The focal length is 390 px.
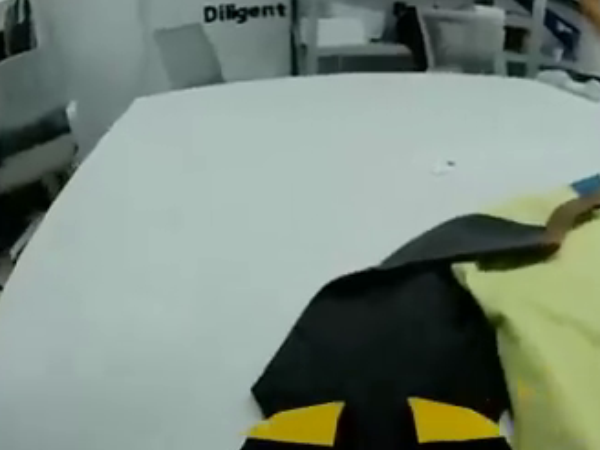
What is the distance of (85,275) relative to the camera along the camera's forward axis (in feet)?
0.938

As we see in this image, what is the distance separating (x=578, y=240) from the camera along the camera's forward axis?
10.93 inches

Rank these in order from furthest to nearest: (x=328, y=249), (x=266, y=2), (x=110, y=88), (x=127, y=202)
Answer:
(x=266, y=2) > (x=110, y=88) > (x=127, y=202) > (x=328, y=249)

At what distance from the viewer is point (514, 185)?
0.376 m

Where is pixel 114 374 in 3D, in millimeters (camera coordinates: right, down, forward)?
(-115, 86, 203)

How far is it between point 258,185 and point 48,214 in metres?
0.254

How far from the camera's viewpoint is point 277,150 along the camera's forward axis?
1.578ft

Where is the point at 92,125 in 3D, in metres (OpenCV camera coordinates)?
(-1.260, -0.576, 2.029)

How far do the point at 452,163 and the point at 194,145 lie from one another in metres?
0.341

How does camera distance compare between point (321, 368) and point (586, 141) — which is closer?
point (321, 368)

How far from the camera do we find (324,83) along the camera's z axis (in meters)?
0.834

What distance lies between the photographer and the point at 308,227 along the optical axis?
0.327 meters

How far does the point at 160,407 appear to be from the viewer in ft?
0.607

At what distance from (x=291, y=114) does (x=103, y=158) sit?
306 mm

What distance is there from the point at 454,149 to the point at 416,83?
44.2cm

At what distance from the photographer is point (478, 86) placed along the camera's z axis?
83.2 cm

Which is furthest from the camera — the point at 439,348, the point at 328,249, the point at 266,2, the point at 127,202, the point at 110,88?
the point at 266,2

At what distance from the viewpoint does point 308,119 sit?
0.587 m

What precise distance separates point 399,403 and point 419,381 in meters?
0.018

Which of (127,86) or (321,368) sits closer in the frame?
(321,368)

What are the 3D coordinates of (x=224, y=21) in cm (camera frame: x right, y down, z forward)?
(-53.1, -127.2, 220.0)

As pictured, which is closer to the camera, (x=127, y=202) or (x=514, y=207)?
(x=514, y=207)

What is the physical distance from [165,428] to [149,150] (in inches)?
16.89
